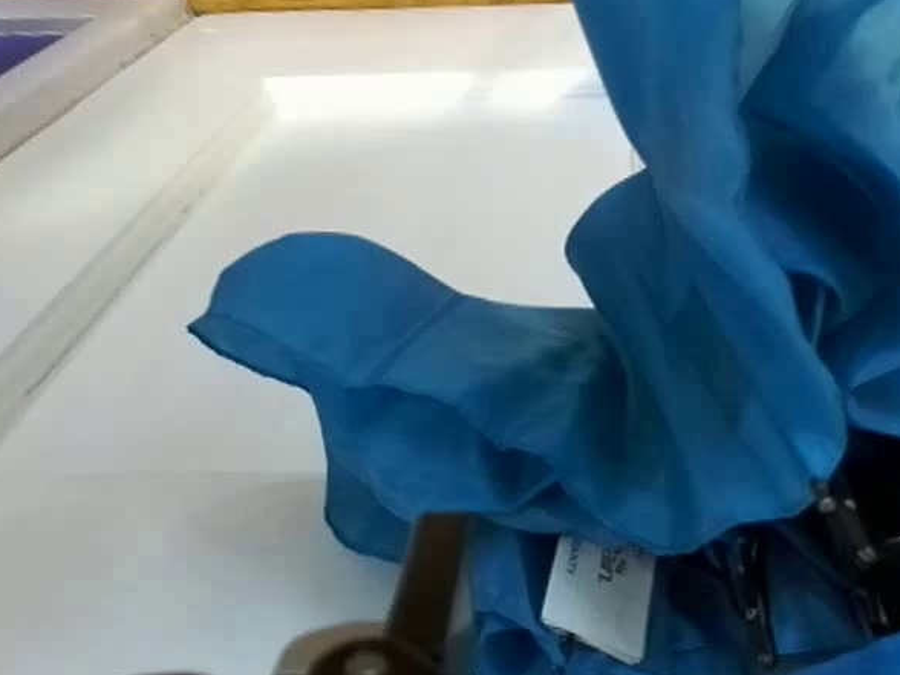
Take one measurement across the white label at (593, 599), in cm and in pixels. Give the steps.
Actual span: about 2.8 cm
Edges: (546, 591), (650, 609)
Span in the image = sqrt((650 - 546)^2 + (609 - 591)^2) = 106 px
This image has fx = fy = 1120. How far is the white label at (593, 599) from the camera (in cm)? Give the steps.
Depth = focal length * actual span / span in the image = 1120 * 2.8 / 106 = 29.6 cm
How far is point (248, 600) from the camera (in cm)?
34.3
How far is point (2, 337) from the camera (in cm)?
51.6
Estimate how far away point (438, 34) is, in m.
1.001
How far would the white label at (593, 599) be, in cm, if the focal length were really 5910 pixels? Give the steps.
Depth = focal length * actual span / span in the image = 5910 * 2.8 / 106 = 156.1 cm
